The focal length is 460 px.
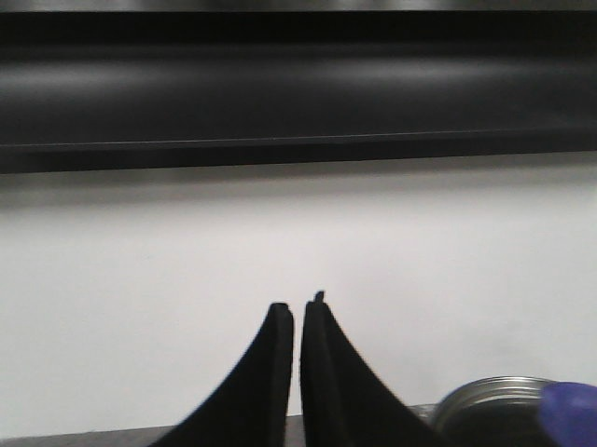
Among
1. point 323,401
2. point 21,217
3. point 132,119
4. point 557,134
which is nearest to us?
point 323,401

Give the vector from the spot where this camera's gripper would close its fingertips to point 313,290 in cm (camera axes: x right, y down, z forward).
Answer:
(1.6, 5.6, 36.5)

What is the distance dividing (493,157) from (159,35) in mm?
338

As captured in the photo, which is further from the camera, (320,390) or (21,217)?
(21,217)

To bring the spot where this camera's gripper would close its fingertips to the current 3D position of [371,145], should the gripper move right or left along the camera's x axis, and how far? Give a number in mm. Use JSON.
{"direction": "right", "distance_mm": 61}

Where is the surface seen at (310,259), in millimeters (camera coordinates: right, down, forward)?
(11, 56, 472)

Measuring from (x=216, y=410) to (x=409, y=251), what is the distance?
0.433m

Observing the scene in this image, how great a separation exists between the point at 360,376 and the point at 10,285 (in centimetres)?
46.7

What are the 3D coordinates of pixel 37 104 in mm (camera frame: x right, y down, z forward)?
(-199, -76, 354)

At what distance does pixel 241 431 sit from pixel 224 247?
40.3 centimetres

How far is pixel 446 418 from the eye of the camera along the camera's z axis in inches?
12.13

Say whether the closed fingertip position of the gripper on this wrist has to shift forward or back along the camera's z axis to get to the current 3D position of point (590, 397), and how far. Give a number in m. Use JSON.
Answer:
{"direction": "forward", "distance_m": 0.141}

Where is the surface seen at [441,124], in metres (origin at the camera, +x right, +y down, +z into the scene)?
(0.119, -0.068, 0.386)

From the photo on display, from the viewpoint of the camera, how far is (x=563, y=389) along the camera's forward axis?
26.3 centimetres

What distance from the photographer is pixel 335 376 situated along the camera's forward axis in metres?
0.078

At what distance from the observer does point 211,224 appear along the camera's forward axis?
0.451 m

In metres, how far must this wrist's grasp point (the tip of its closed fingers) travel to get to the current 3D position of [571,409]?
0.212

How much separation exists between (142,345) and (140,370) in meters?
0.031

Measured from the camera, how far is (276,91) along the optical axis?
36.9 cm

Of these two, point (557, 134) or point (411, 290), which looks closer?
point (557, 134)

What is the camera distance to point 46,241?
435 millimetres

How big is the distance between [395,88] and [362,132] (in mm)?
50

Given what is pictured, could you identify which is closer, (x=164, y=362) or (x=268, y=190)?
(x=268, y=190)

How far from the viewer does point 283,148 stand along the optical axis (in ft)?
1.223

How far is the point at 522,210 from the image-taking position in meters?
0.485

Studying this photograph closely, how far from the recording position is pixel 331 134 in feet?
1.214

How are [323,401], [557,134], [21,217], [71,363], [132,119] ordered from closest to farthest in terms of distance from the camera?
[323,401], [132,119], [557,134], [21,217], [71,363]
